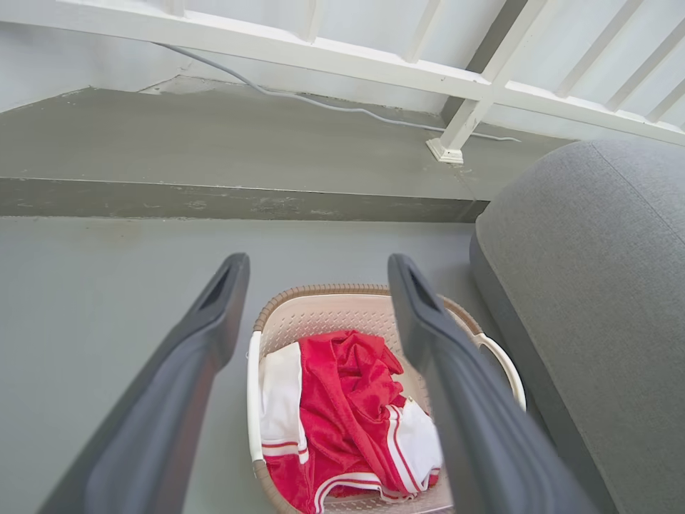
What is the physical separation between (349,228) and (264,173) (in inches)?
7.82

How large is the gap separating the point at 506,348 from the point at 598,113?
2.064 ft

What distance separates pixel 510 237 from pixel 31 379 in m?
0.670

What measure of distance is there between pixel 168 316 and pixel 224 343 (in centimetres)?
43.6

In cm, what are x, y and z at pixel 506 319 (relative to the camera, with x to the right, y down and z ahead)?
(25.7, 9.8, 58.1)

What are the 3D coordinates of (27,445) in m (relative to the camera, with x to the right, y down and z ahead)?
(-0.332, 0.201, 0.328)

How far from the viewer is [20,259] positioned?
0.428m

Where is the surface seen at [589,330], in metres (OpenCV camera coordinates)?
(0.300, 0.089, 0.453)

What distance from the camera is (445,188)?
750 mm

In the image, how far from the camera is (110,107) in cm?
55.9

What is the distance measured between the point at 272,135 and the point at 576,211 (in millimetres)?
508

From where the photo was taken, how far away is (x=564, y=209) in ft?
1.610

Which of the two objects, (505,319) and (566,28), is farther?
(566,28)

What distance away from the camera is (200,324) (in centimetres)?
8.0

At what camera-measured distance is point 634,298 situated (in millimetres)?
414

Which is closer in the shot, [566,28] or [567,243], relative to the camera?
[567,243]

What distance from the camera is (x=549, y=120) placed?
107.6cm

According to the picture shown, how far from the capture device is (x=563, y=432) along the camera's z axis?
493 millimetres

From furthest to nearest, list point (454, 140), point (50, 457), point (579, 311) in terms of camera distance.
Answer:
point (454, 140), point (579, 311), point (50, 457)

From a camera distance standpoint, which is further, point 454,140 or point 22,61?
point 454,140

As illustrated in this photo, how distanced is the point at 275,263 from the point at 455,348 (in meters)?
0.518

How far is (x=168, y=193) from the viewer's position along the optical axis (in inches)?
20.16

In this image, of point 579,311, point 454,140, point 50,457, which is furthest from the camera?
point 454,140
